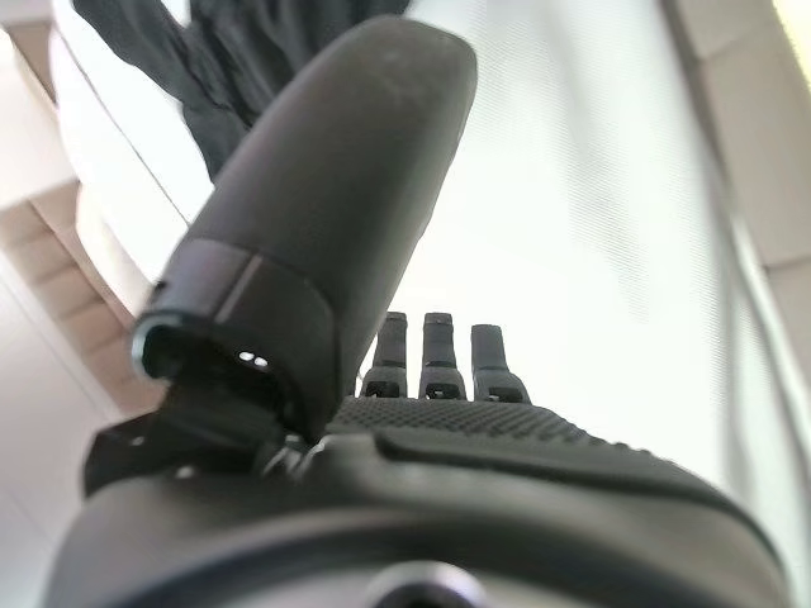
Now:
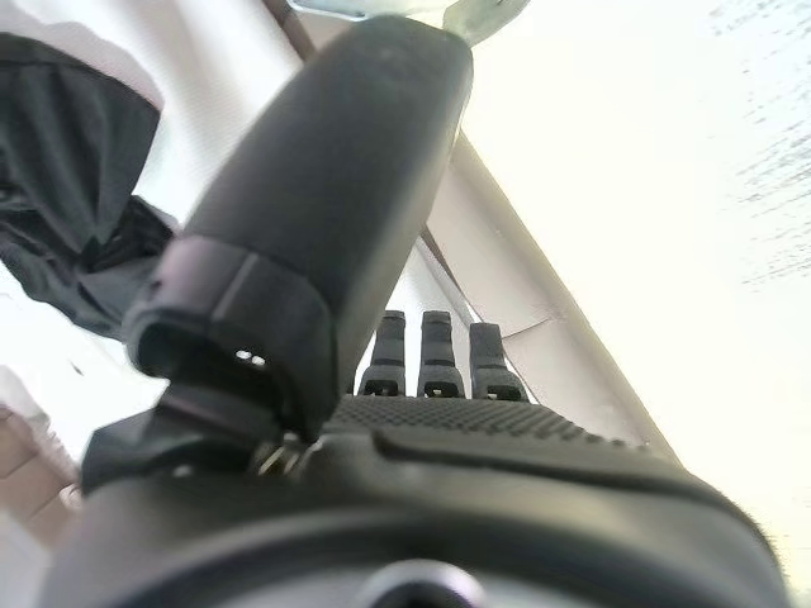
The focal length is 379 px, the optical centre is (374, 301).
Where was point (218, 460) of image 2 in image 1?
on the gripper
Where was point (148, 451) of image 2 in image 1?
on the gripper
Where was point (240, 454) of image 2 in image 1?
on the gripper
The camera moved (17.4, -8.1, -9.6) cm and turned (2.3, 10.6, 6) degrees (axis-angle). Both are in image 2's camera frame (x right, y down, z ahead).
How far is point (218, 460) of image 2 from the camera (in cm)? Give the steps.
In image 1: it moves with the camera, so can't triangulate
Depth by eye: about 5.3 cm
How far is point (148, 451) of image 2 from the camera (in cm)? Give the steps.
In image 1: it moves with the camera, so can't triangulate
Depth by eye: about 5.1 cm
